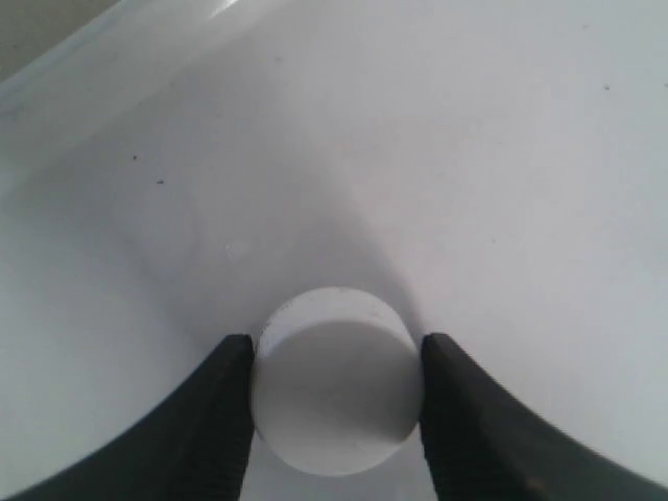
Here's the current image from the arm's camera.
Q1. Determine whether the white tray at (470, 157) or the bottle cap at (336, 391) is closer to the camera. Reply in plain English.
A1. The bottle cap is closer.

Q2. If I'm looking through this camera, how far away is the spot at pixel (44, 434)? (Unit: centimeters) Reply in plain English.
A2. Somewhere near 14.1 centimetres.

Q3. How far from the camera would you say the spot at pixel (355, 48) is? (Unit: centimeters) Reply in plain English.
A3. 13.6 centimetres, roughly.

